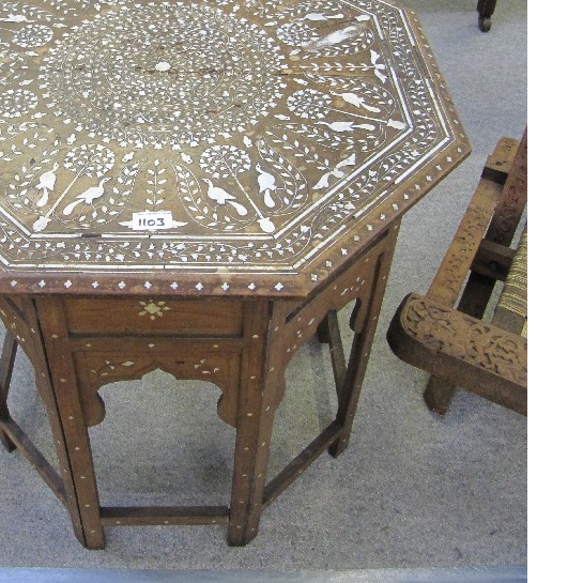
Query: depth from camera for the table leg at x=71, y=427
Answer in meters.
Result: I'd say 1.191 m.
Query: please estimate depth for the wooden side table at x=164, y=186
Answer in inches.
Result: Depth: 42.4 in.
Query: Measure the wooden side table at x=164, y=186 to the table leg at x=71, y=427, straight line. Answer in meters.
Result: I get 0.319 m.
